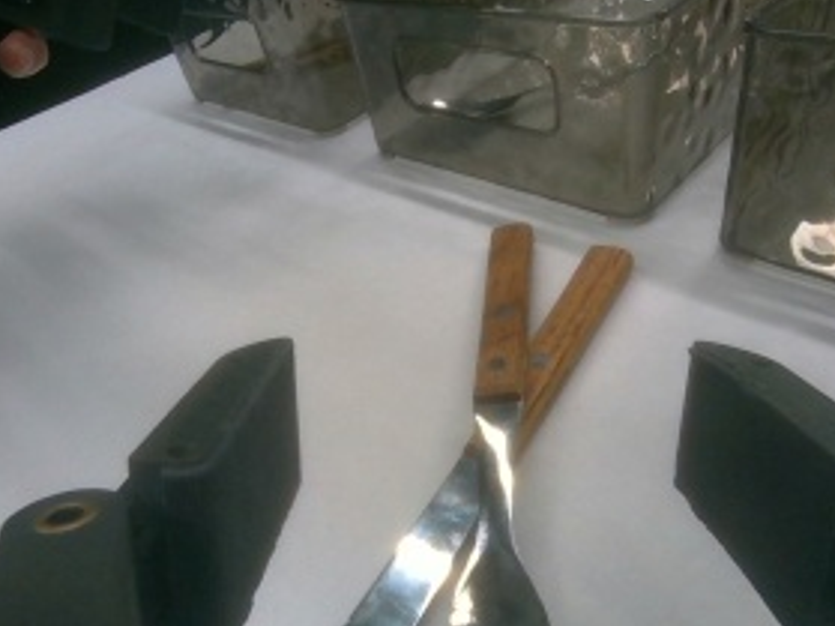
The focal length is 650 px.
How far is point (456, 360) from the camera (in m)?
0.216
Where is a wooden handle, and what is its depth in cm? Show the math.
Position in the image: (600, 277)
Edges: (536, 332), (580, 358)
Size in the image = sqrt((580 - 536)^2 + (358 - 332)^2) = 51 px
Real size: about 1.6 cm
Distance = focal length * real size / size in the image = 650 * 1.6 / 51 = 20.4 cm
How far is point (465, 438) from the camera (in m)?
0.191
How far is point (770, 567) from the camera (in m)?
0.079
